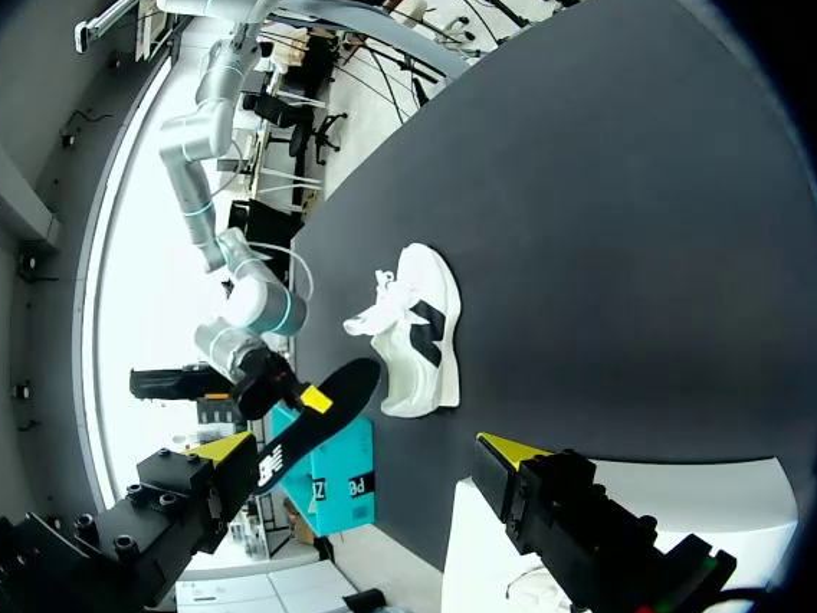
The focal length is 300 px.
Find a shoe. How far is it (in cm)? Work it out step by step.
Position in the image: (413, 317)
Opposite edges: (384, 273), (446, 406)
Size in pixels = sqrt((446 - 384)^2 + (406 - 273)^2) = 147 px
Physical size ≈ 24.5 cm
Distance from the camera = focal length * physical size / size in pixels = 300 * 24.5 / 147 = 50.0 cm
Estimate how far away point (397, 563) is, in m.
1.766
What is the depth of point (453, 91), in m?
0.458
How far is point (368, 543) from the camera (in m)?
2.121
